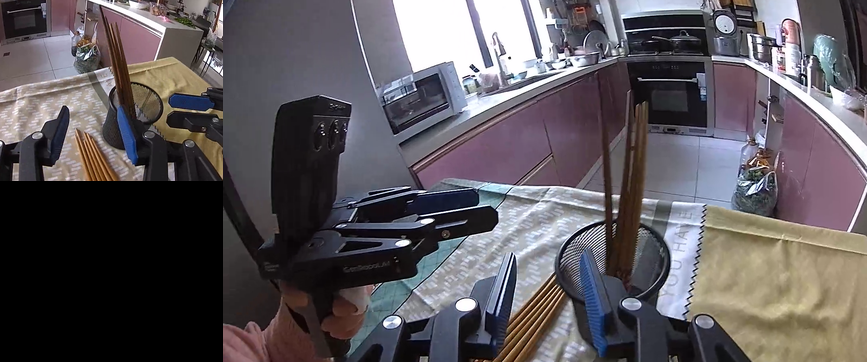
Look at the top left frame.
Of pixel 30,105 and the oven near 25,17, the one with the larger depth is the oven near 25,17.
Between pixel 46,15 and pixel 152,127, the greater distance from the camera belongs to pixel 46,15.
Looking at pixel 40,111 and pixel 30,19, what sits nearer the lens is pixel 40,111.
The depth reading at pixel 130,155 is 8 centimetres.
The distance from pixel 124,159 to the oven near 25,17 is 236 centimetres.
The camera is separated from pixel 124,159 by 23 centimetres.
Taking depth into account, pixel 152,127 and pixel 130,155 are 24 centimetres apart.
